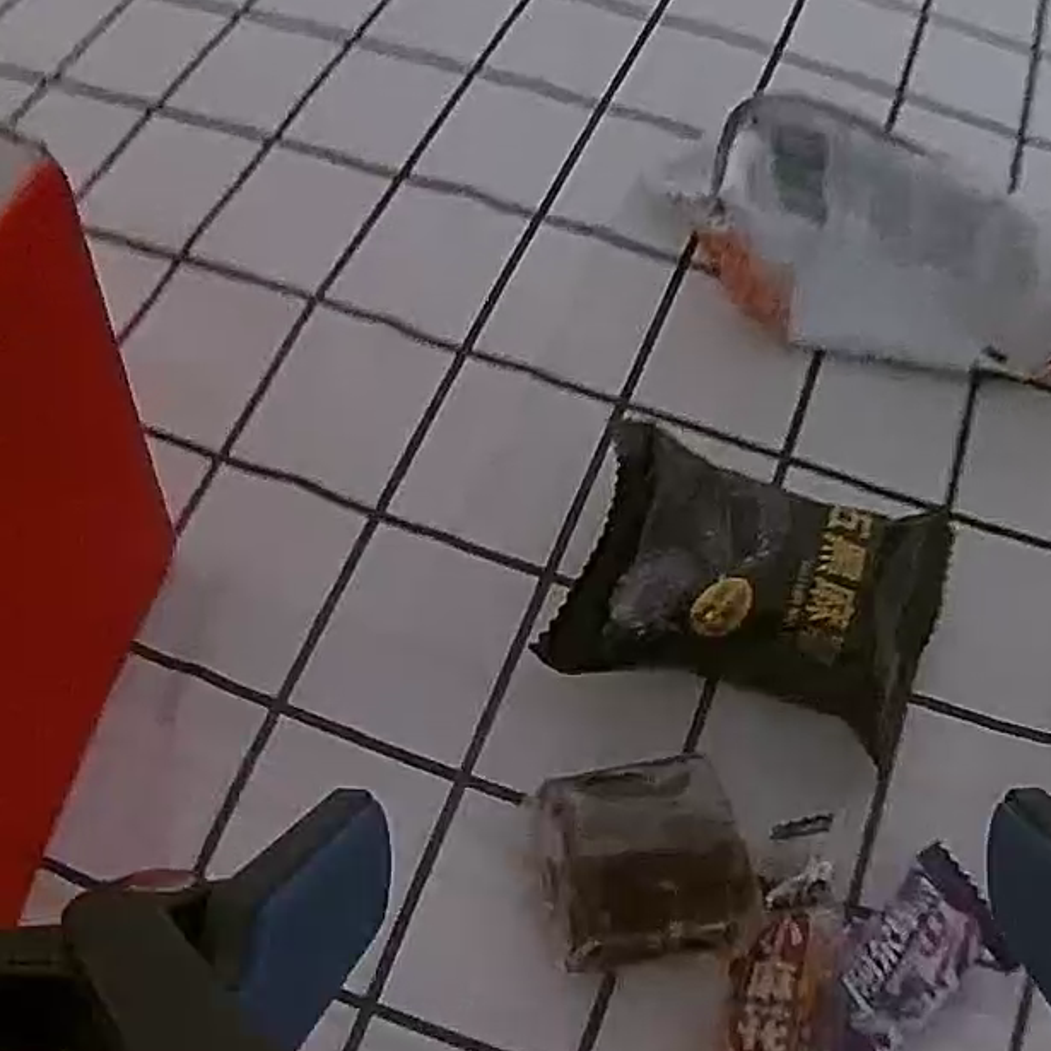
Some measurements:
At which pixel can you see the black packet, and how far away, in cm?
(754, 605), 23 cm
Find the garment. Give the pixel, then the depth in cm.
No garment in view, so I can't say.
